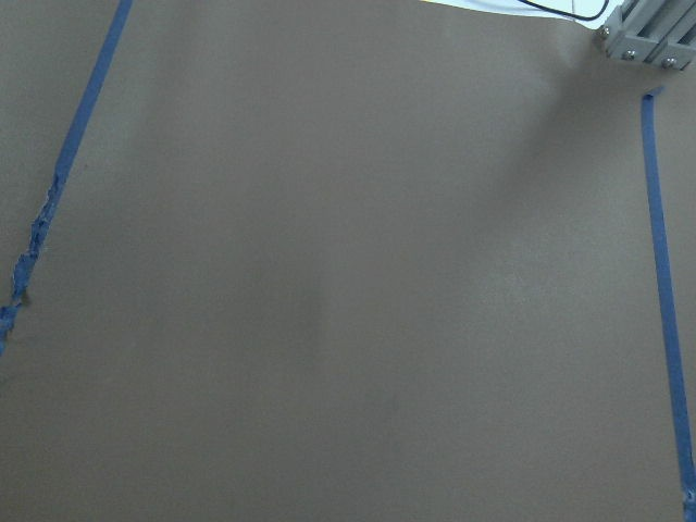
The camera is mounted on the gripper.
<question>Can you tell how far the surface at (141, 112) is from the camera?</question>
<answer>342 millimeters</answer>
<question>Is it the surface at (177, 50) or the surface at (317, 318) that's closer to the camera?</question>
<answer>the surface at (317, 318)</answer>
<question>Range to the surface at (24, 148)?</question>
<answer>324 millimeters</answer>
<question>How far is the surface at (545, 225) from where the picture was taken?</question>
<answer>341 millimeters</answer>
